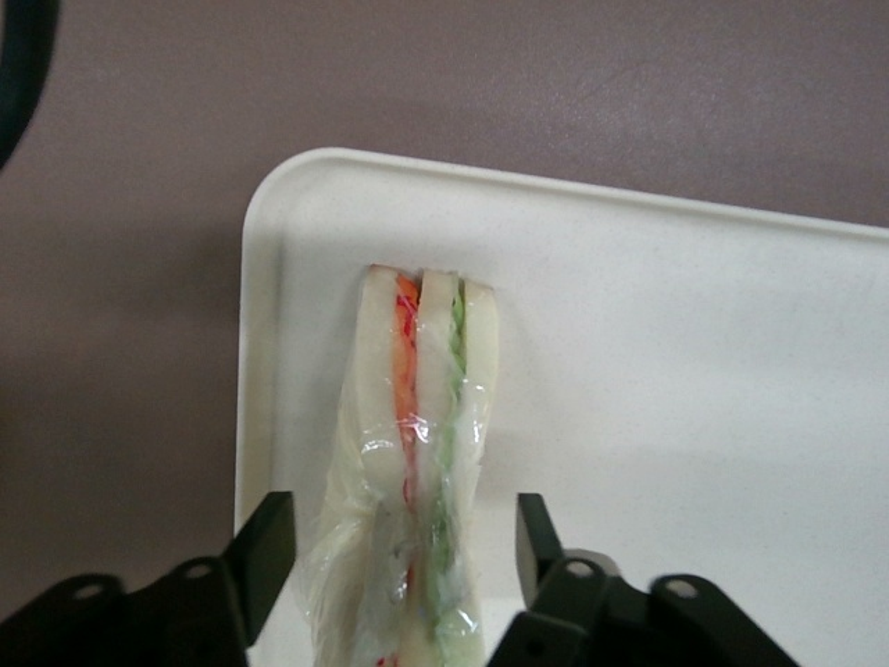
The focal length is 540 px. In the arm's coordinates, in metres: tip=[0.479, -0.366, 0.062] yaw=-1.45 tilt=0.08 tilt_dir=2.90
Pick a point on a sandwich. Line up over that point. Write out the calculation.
Sandwich: at (425, 374)
Going straight down, the gripper lands at: (408, 513)
Error right in the image ≈ 0.004 m
Error up in the image ≈ 0.037 m
Image right, in the arm's axes = (cos(yaw), sin(yaw)) = (cos(-1.45), sin(-1.45)) = (0.121, -0.993)
Image up, in the arm's axes = (-sin(yaw), cos(yaw)) = (0.993, 0.121)
Move = error right × image right + error up × image up = 0.004 × (0.121, -0.993) + 0.037 × (0.993, 0.121) = (0.037, 0.001) m
Goal = tip + move = (0.479, -0.366) + (0.037, 0.001) = (0.516, -0.365) m
Distance to move = √(0.037² + 0.001²) = 0.037 m
Already lined up (within 0.02 m)? 0.037 ≥ 0.02, so no
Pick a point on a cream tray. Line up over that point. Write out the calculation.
Cream tray: at (668, 348)
Going straight down, the gripper lands at: (408, 513)
Error right in the image ≈ 0.097 m
Error up in the image ≈ 0.036 m
Image right, in the arm's axes = (cos(yaw), sin(yaw)) = (cos(-1.45), sin(-1.45)) = (0.121, -0.993)
Image up, in the arm's axes = (-sin(yaw), cos(yaw)) = (0.993, 0.121)
Move = error right × image right + error up × image up = 0.097 × (0.121, -0.993) + 0.036 × (0.993, 0.121) = (0.047, -0.092) m
Goal = tip + move = (0.479, -0.366) + (0.047, -0.092) = (0.526, -0.458) m
Distance to move = √(0.047² + (-0.092)²) = 0.103 m
Already lined up (within 0.02 m)? 0.103 ≥ 0.02, so no
